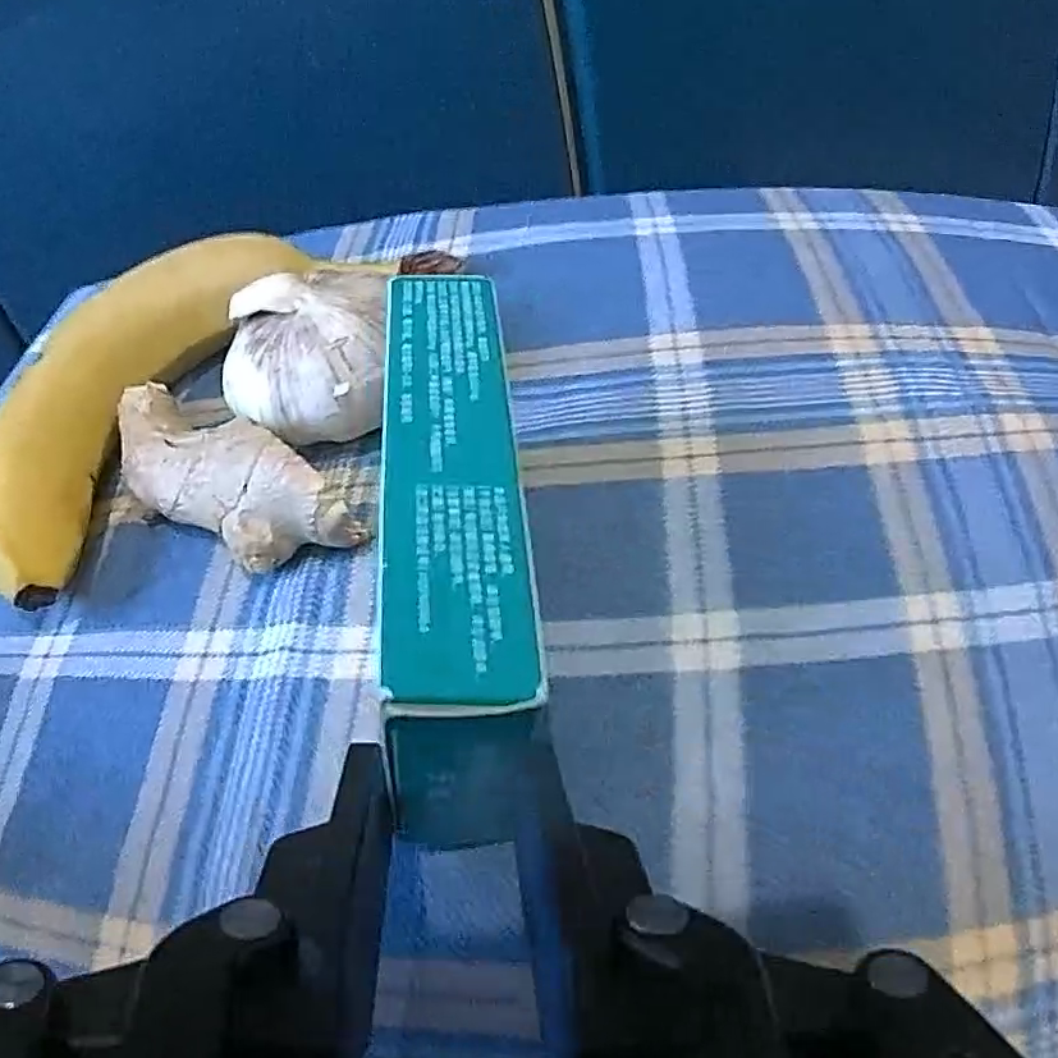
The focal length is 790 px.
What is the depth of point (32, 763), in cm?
15.9
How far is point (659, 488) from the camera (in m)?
0.17
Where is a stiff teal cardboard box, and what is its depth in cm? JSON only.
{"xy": [461, 640], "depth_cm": 9.7}
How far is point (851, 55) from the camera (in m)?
0.41
